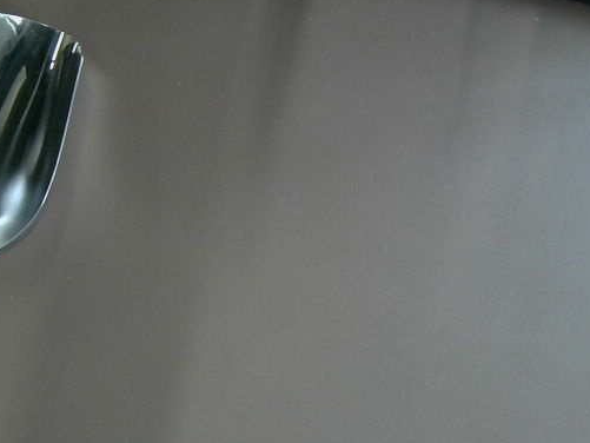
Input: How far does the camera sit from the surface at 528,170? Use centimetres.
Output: 33.6 centimetres or so.
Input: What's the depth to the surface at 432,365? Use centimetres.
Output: Its depth is about 33.5 centimetres.
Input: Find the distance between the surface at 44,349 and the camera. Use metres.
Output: It's 0.322 metres away.
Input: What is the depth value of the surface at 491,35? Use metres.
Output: It's about 0.334 metres away.
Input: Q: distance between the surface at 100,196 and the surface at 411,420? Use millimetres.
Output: I get 232 millimetres.
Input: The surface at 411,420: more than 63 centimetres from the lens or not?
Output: no
